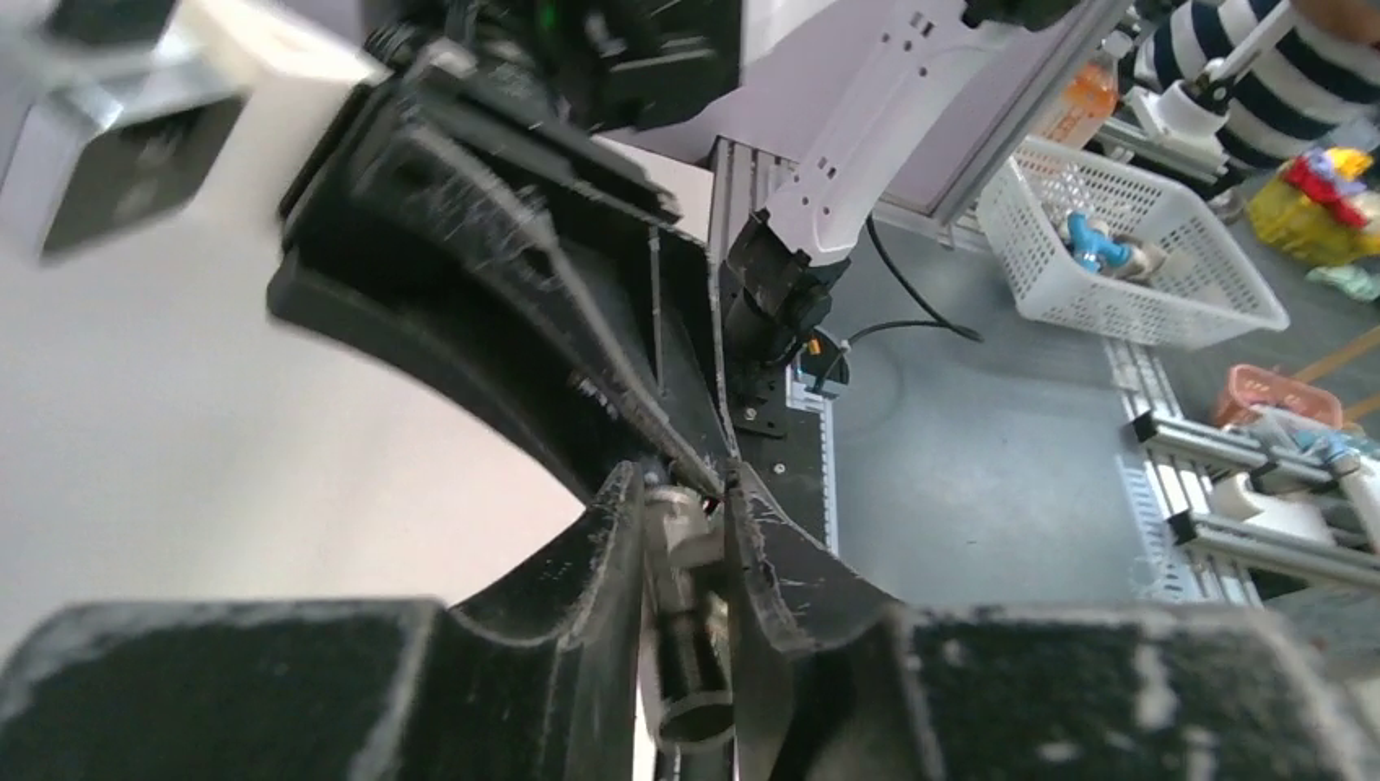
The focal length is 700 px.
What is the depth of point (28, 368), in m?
0.454
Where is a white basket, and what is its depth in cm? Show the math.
Pixel: (1214, 272)
Edges: (977, 211), (1278, 301)
Apparent size = √((1278 - 977)² + (301 - 211)²) = 314 px
Actual size ≈ 36.9 cm
Depth = focal length · actual size / apparent size = 700 · 36.9 / 314 = 82.3 cm
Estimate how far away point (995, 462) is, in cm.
67.2
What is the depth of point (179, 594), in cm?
40.9
